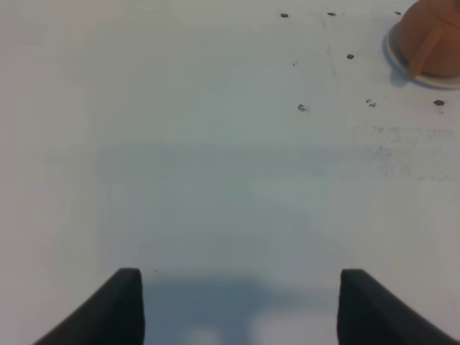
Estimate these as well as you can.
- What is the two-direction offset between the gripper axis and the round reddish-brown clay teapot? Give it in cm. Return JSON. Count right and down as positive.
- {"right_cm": 18.1, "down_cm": -3.4}
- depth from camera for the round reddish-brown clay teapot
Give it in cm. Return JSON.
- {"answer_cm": 41.3}
